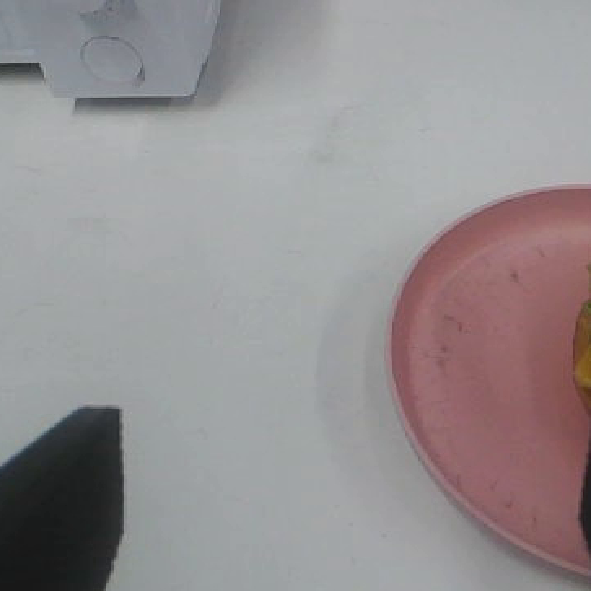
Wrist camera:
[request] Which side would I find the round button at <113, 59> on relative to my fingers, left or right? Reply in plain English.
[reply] With the gripper as reference, the round button at <113, 59> sits to the left.
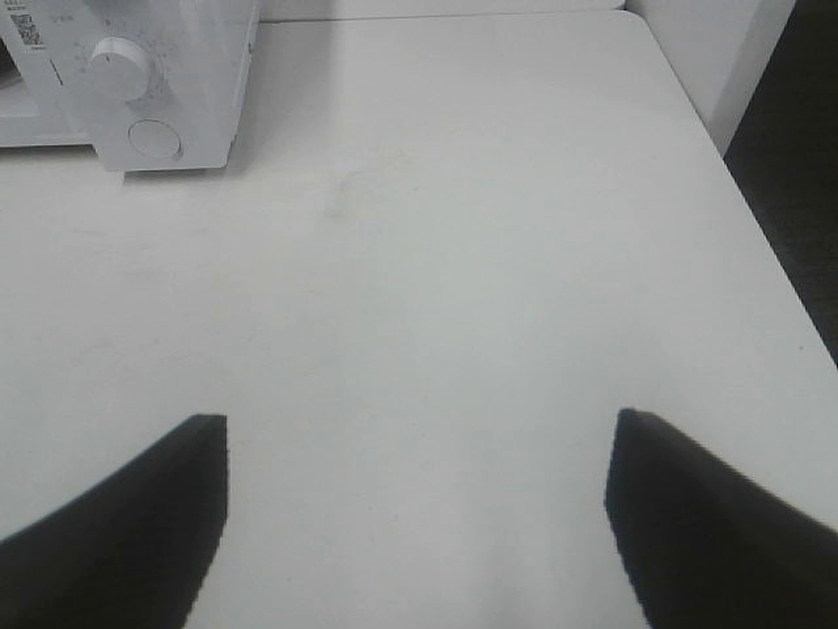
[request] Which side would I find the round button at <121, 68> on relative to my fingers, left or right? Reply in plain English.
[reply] With the gripper as reference, the round button at <121, 68> sits to the left.
